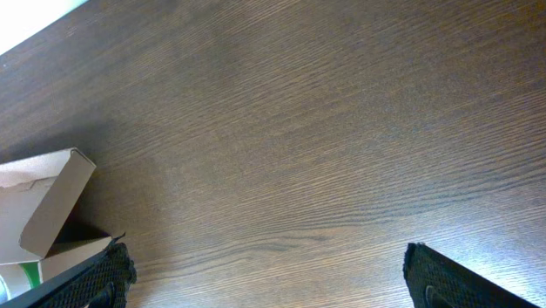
1. Tell me the distance from the camera to the surface at (x=204, y=16). Answer in cm. No need to be exact.
The camera is 37 cm from the surface at (x=204, y=16).
2. Tell me the distance from the camera to the surface at (x=115, y=132). Answer in cm. No need to be exact.
The camera is 41 cm from the surface at (x=115, y=132).
3. Tell me the distance from the camera to the surface at (x=360, y=77). Answer in cm. No need to be exact.
The camera is 32 cm from the surface at (x=360, y=77).
4. Tell me the distance from the camera to the surface at (x=359, y=286). Answer in cm. No need to be exact.
The camera is 32 cm from the surface at (x=359, y=286).
5. Tell me the distance from the camera to the surface at (x=411, y=193). Answer in cm. No need to be exact.
The camera is 31 cm from the surface at (x=411, y=193).
6. Tell me the distance from the camera to the surface at (x=320, y=93). Answer in cm. No need to be exact.
The camera is 33 cm from the surface at (x=320, y=93).
7. The surface at (x=320, y=93) from the surface at (x=204, y=16), distance (cm)? No need to be exact.
Somewhere around 19 cm.
